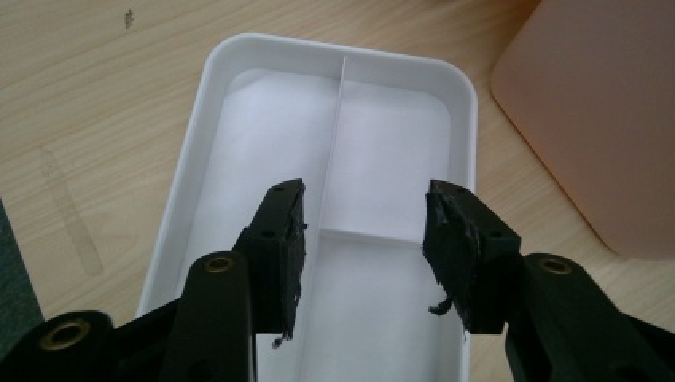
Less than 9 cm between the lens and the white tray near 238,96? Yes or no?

no

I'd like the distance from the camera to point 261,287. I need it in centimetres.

7.7

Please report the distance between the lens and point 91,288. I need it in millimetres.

190

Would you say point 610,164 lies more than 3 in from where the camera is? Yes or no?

yes

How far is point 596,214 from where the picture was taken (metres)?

0.198

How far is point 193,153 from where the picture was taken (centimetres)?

19.0

